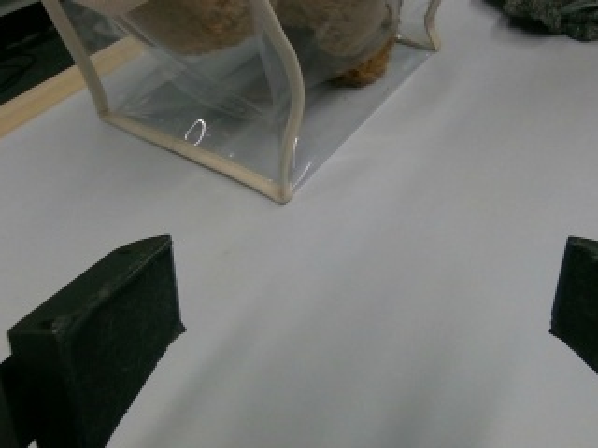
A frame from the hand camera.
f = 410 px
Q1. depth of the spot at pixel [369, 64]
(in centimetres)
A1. Depth: 35.2cm.

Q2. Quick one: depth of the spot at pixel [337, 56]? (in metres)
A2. The camera is 0.329m from the spot at pixel [337, 56].

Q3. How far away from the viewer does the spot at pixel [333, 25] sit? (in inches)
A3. Looks like 12.1in.

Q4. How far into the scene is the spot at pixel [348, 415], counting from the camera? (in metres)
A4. I'd say 0.193m.

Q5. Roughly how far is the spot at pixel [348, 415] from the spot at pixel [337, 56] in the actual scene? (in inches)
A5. It comes to 10.5in.

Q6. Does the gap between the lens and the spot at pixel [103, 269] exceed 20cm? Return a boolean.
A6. false

